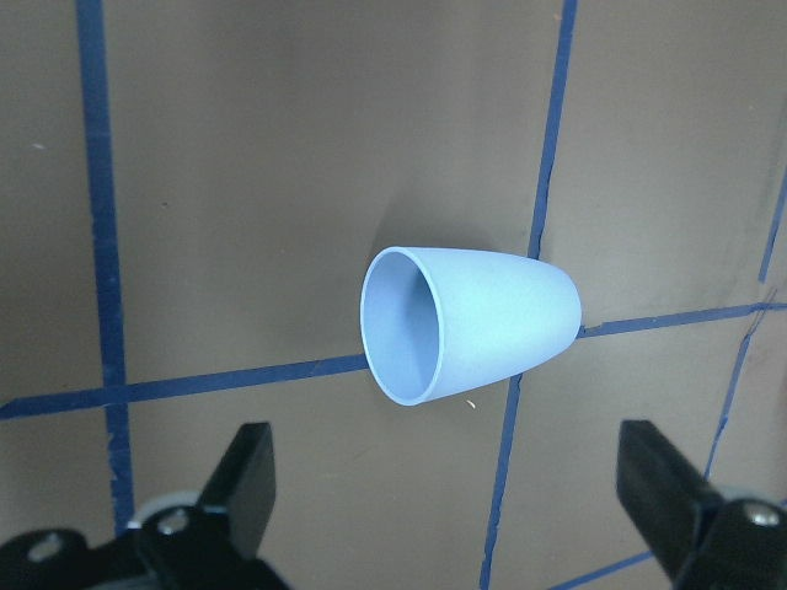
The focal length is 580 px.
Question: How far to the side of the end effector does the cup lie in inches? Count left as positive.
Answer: -0.4

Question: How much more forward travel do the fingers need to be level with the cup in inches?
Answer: 4.3

